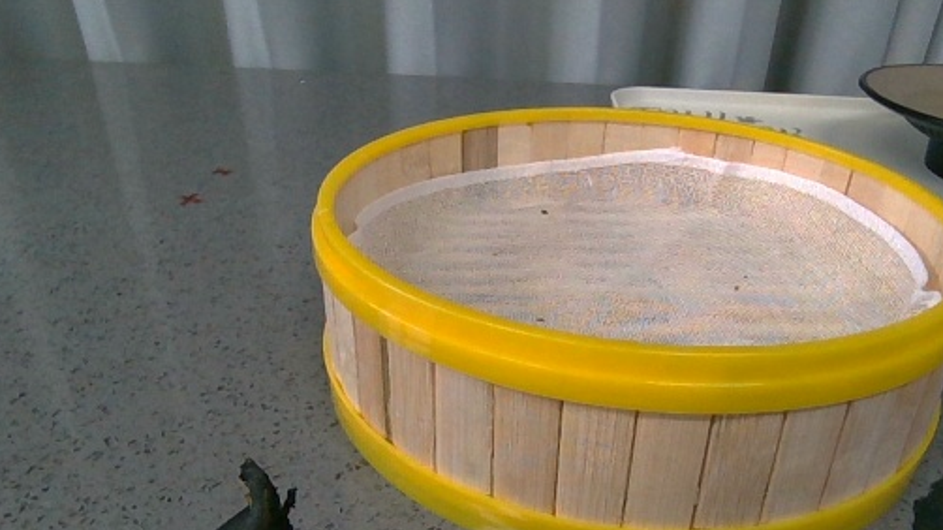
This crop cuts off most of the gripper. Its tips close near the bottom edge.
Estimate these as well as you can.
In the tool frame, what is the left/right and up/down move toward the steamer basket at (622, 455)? right 0.01 m, then down 0.04 m
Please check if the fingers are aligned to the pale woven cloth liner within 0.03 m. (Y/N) N
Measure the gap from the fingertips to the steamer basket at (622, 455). approximately 0.08 m
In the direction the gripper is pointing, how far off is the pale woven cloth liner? approximately 0.22 m
